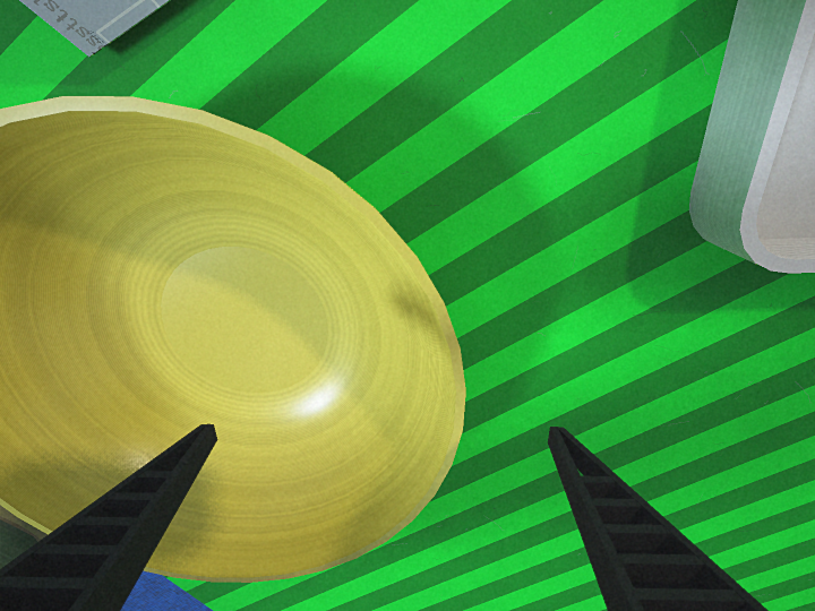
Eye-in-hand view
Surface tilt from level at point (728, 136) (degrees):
90°
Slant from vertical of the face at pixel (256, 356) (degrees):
90°
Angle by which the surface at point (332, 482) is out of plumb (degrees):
35°
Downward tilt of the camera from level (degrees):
64°
